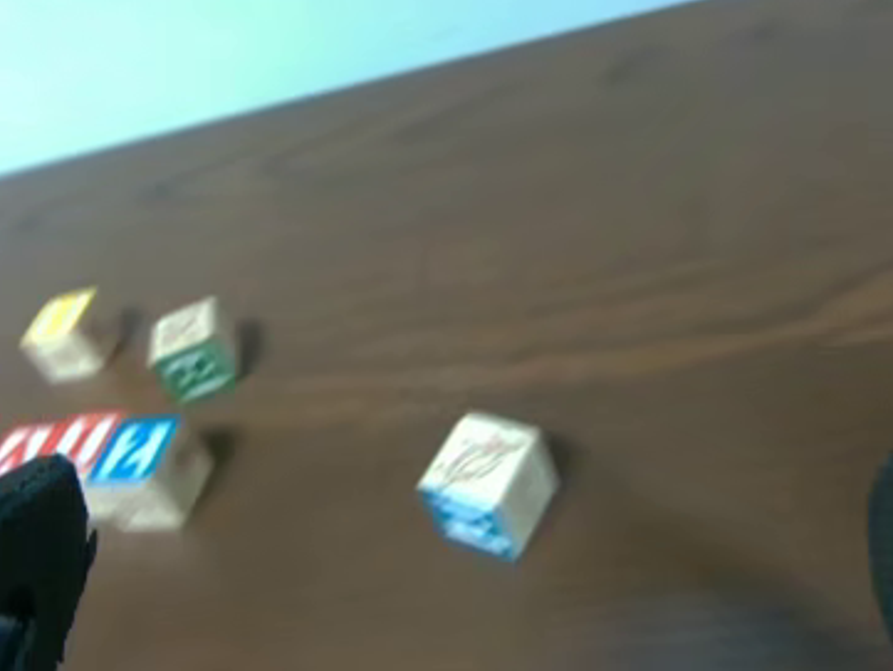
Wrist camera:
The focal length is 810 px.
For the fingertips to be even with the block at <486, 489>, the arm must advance 12 cm.
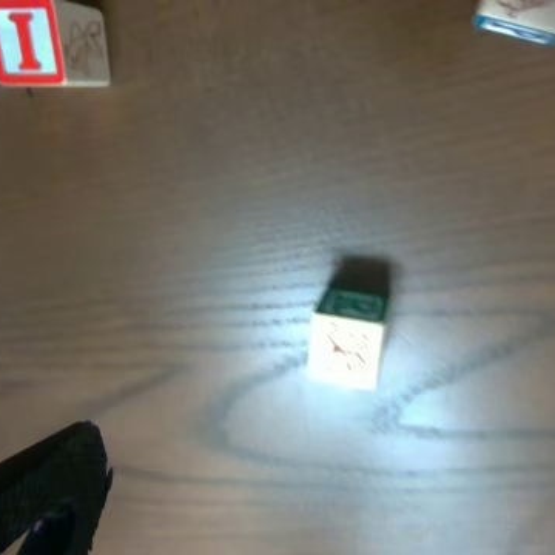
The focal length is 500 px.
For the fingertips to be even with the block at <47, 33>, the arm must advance 13 cm.
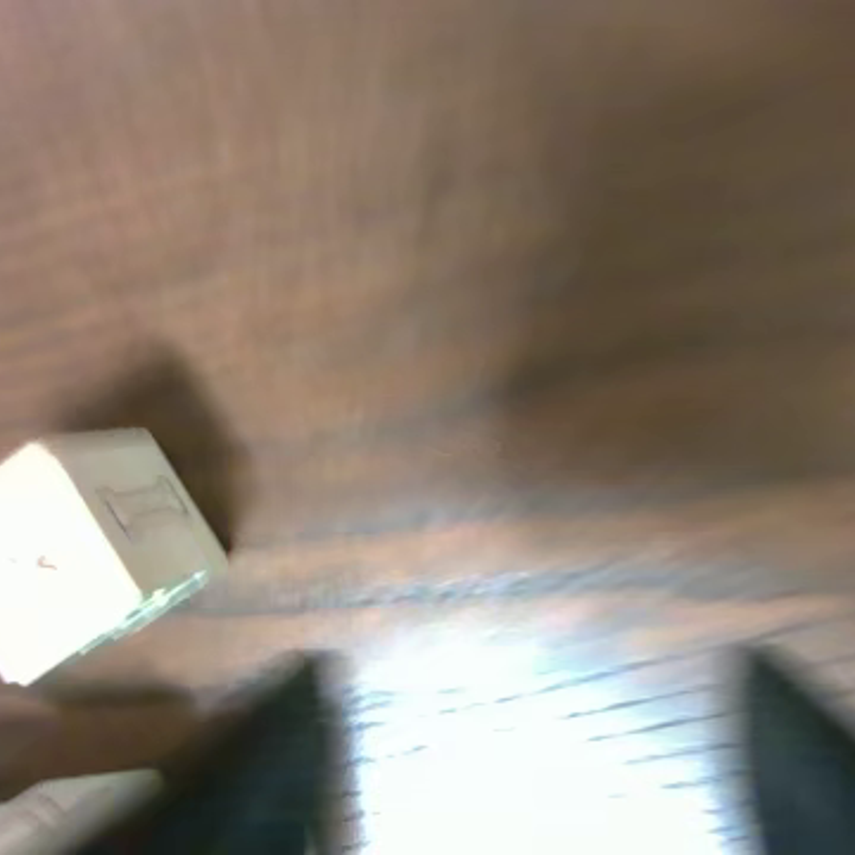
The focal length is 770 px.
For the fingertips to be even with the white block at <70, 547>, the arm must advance 3 cm.
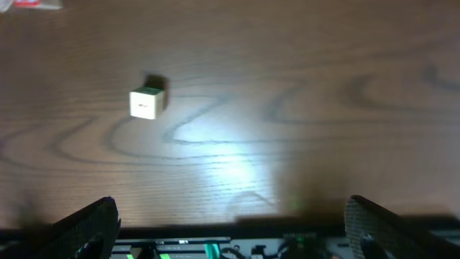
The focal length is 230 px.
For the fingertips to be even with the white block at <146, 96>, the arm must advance 19 cm.
